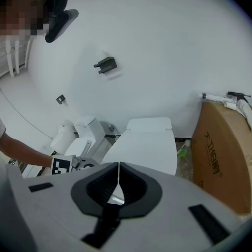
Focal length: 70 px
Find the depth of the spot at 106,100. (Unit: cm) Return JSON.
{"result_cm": 85.6}
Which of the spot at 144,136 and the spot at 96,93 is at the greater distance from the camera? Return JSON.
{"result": "spot at 96,93"}
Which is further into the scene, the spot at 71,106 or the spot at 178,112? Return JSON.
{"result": "spot at 71,106"}
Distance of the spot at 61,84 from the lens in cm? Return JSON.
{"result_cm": 84.9}
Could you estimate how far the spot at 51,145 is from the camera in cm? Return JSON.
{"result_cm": 118.5}
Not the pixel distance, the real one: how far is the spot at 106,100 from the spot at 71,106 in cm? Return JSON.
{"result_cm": 85.3}
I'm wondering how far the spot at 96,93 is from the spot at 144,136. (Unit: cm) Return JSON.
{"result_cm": 74.3}
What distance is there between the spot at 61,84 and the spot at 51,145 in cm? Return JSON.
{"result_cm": 136.9}
